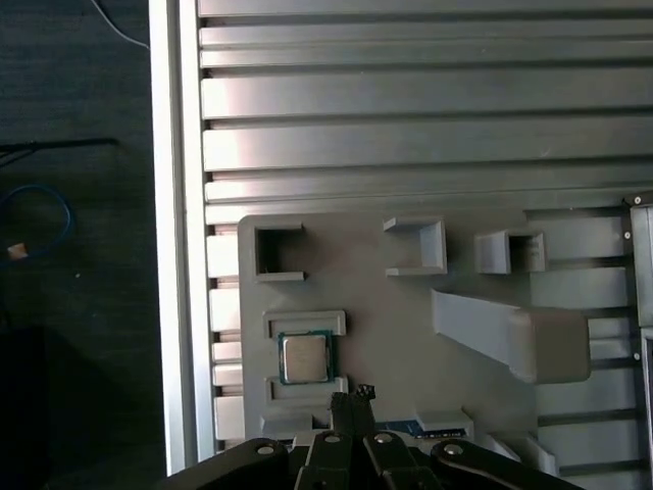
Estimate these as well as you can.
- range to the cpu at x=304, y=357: 0.282 m.
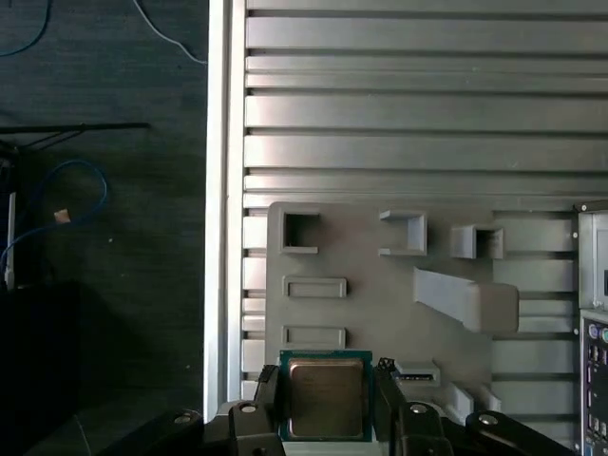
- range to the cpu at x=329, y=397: 0.149 m.
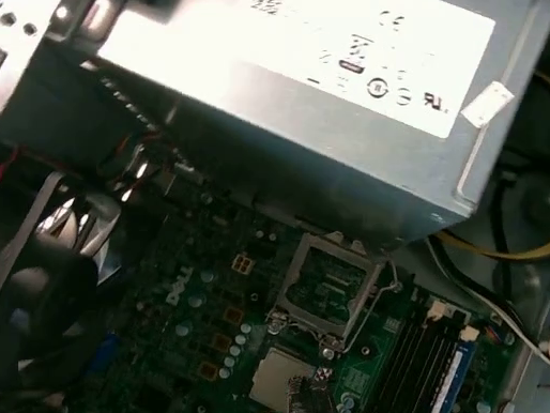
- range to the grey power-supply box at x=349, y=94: 0.134 m.
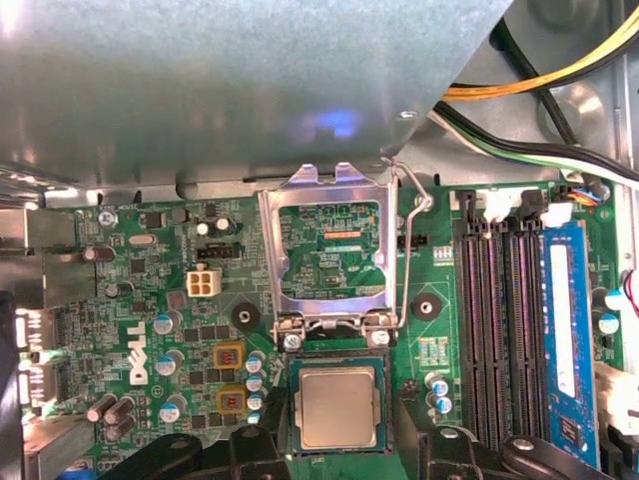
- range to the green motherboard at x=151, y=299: 0.166 m.
